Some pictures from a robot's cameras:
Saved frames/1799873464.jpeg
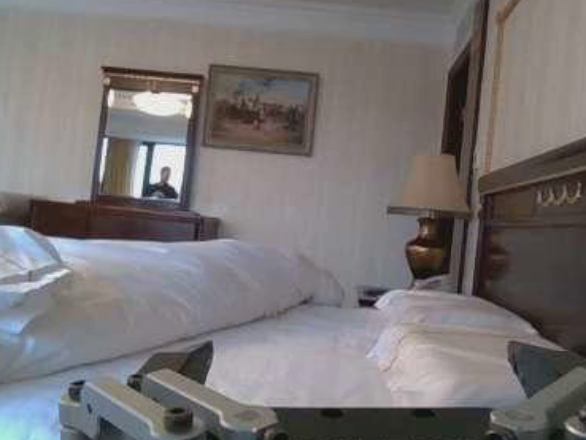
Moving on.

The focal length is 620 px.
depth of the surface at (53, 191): 4.59 metres
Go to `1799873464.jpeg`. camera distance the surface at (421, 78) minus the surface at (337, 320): 2.23 metres
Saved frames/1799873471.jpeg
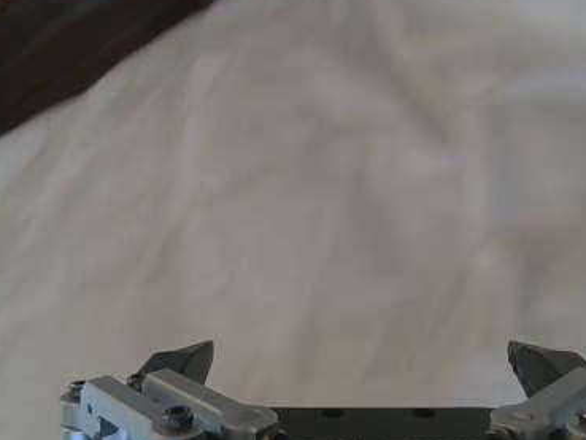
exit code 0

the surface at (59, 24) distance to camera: 2.78 metres
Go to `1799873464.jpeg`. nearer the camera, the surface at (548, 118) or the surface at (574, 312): the surface at (574, 312)
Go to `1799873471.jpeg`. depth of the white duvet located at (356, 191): 0.52 metres
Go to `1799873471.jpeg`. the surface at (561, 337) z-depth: 0.30 metres
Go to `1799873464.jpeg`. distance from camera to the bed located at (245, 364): 1.40 metres
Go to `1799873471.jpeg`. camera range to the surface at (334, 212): 0.51 metres
